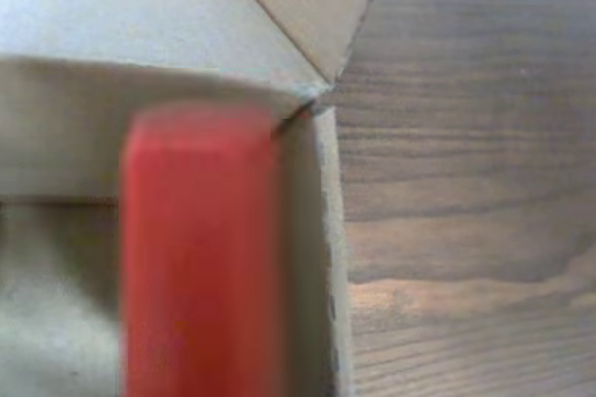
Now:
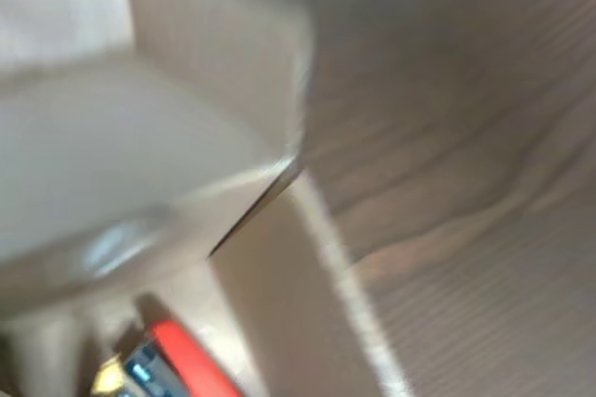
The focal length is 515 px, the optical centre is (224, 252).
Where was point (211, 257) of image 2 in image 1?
hidden
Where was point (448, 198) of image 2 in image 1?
[490, 253]
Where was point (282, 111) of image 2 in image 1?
[357, 26]
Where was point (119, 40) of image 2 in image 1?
out of view
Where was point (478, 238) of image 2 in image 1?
[506, 309]
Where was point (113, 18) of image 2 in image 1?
out of view
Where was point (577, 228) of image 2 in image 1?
out of view
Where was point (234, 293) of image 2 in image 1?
hidden
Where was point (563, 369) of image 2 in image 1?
out of view
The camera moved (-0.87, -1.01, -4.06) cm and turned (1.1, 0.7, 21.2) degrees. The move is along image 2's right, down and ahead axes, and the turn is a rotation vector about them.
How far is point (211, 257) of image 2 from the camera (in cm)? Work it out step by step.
Same point in image 1: hidden, so can't triangulate
Depth by eye ≈ 23.2 cm
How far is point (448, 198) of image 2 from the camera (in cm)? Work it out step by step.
Same point in image 1: (490, 253)
Lens distortion: small
Corrected for the turn = (490, 253) rotated by (-1.1, -0.7, -21.2) degrees = (466, 168)
Disparity in y = 168 - 198 = -30 px
Pixels from centre = 168 - 252 = -84 px
Depth = (focal length * move down - pixels from centre * move ahead) / disparity = (515 * (-1.01) - (-84) * (-4.06)) / (-30) = (-520.15 - 341.04) / (-30) = -861.19 / (-30) = 28.7 cm
